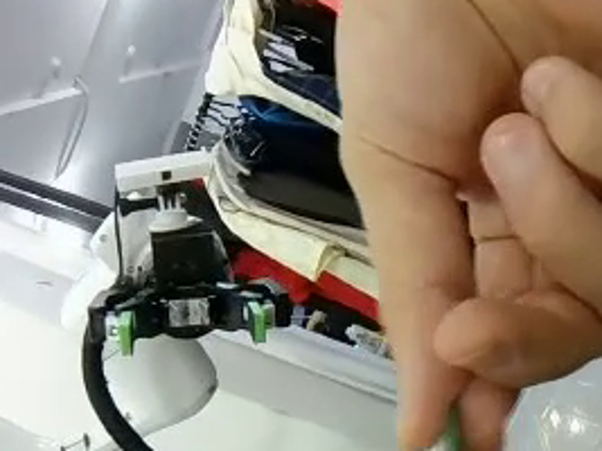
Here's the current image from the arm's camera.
The distance from the camera to the point at <519, 447> is 0.52 meters.
In the depth comparison of the point at <204, 7> and the point at <370, 386>, the closer one is the point at <370, 386>.
Out of the point at <28, 21> and the point at <359, 292>, the one further from the camera is the point at <28, 21>.
The point at <46, 253> is at a depth of 2.17 meters.
